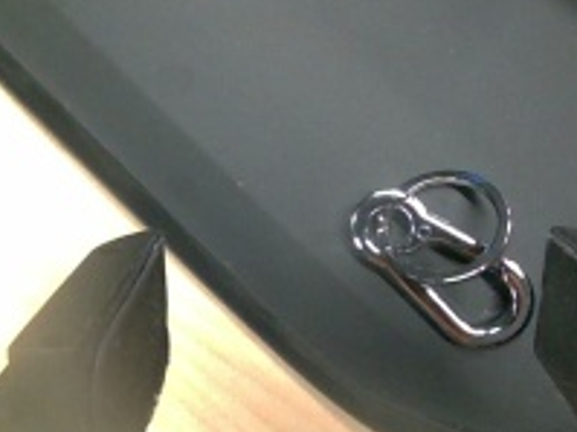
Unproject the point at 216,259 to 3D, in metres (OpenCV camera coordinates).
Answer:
(-0.018, 0.011, 0.158)

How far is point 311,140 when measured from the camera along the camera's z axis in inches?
6.25

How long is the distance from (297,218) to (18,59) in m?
0.083

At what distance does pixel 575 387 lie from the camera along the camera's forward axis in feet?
0.295

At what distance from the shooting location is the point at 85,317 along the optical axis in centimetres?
7.5

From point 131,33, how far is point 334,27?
0.170ft

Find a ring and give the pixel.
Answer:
(442, 250)

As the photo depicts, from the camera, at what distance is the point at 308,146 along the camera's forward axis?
0.521 ft

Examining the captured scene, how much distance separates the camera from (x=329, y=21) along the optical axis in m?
0.161

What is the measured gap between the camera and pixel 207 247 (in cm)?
15.8

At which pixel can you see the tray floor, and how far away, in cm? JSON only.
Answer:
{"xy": [410, 30], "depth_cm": 15.9}

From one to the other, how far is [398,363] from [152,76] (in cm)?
9.5

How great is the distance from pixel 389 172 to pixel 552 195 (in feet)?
0.133

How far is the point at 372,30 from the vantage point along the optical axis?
0.160 m

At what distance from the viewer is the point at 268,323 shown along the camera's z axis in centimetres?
15.6

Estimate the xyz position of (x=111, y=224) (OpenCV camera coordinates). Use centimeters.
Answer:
(-4.4, 0.2, 15.9)
